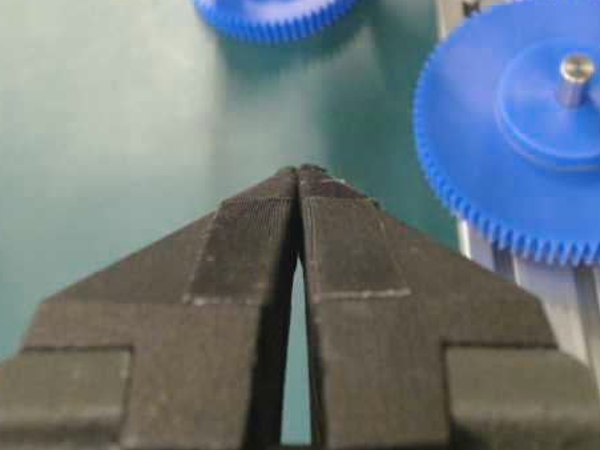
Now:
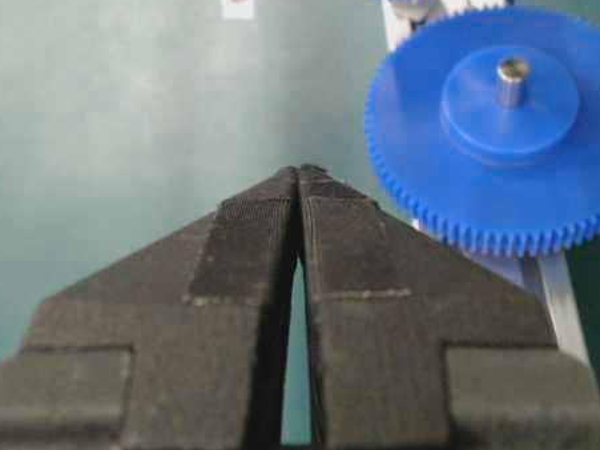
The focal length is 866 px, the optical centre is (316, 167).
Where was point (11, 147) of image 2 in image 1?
[43, 122]
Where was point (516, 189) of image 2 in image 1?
[574, 196]
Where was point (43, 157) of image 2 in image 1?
[76, 134]
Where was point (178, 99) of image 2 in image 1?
[217, 77]
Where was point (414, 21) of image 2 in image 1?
[467, 5]
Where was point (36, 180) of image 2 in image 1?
[69, 158]
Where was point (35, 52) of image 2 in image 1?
[68, 21]
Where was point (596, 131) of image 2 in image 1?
out of view
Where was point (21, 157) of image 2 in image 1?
[54, 133]
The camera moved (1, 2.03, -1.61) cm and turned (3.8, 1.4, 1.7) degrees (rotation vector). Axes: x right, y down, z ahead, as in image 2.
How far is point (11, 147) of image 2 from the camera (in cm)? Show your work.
Same point in image 1: (43, 122)
Lens distortion: small
Without the rotation = (43, 122) rotated by (-3.8, -1.4, -1.7) degrees = (19, 188)
Disparity in y = 188 - 147 = 41 px
Pixels from centre = 188 - 167 = 21 px
Depth = (focal length * move down - pixels from centre * move ahead) / disparity = (866 * 2.03 - 21 * (-1.61)) / 41 = (1757.98 - (-33.81)) / 41 = 1791.79 / 41 = 43.7 cm
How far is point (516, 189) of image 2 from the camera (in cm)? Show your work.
Same point in image 1: (574, 196)
Lens distortion: small
Without the rotation = (574, 196) rotated by (-3.8, -1.4, -1.7) degrees = (554, 246)
Disparity in y = 246 - 189 = 57 px
Pixels from centre = 246 - 167 = 79 px
Depth = (focal length * move down - pixels from centre * move ahead) / disparity = (866 * 2.03 - 79 * (-1.61)) / 57 = (1757.98 - (-127.19)) / 57 = 1885.17 / 57 = 33.1 cm
